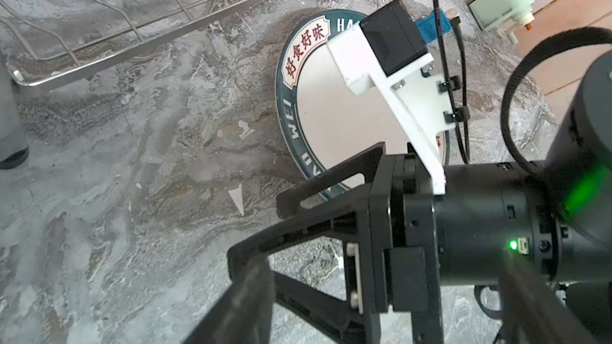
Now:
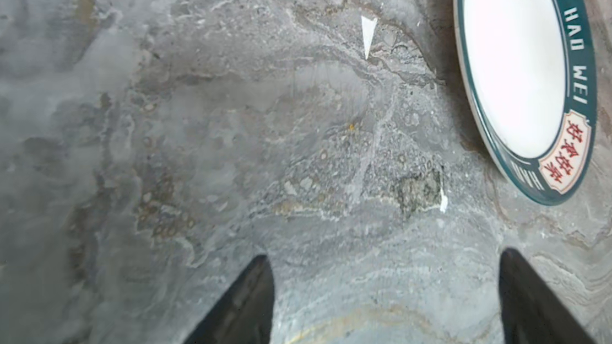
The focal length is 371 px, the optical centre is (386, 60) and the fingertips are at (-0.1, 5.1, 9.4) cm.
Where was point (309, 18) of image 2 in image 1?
[192, 222]
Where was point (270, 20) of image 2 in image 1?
[165, 245]
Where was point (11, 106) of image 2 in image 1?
out of view
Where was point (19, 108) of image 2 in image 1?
out of view
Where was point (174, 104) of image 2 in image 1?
[128, 336]
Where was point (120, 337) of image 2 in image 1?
out of view
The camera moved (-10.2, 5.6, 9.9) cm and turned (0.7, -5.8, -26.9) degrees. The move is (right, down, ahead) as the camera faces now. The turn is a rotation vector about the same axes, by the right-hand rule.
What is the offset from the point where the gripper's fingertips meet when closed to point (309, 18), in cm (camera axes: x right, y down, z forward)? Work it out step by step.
In image 1: (192, 222)
Lens distortion: small
Without the rotation = (192, 222) rotated by (-0.7, 5.8, 26.9) degrees = (186, 127)
Shift in x = 186 - 309 = -123 px
Pixels from centre = 186 - 386 = -200 px
Depth = (focal length · move right - pixels from centre · move ahead) / shift = (371 · (-10.2) - (-200) · 9.9) / (-123) = (-3784.2 - (-1980)) / (-123) = -1804.2 / (-123) = 14.7 cm
Right of the camera ≈ -3.0 cm
Down from the camera ≈ -1.5 cm
Offset = (right, down, depth) - fingertips = (-3.0, -1.5, 14.7) - (-0.1, 5.1, 9.4) = (-2.9, -6.6, 5.3) cm
Would closing now pinch that exact spot? no
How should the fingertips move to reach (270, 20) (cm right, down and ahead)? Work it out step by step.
In image 1: (165, 245)
Lens distortion: small, but non-square pixels can throw off triangulation
Estimated depth ≈ 14.2 cm
Right of the camera = (x - centre x) · depth / focal length = (270 - 386) · 14.2 / 371 = -4.4 cm
Down from the camera = (y - centre y) · depth / focal length = (20 - 60) · 14.2 / 371 = -1.5 cm
Offset = (right, down, depth) - fingertips = (-4.4, -1.5, 14.2) - (-0.1, 5.1, 9.4) = (-4.3, -6.6, 4.8) cm
Would closing now pinch that exact spot? no
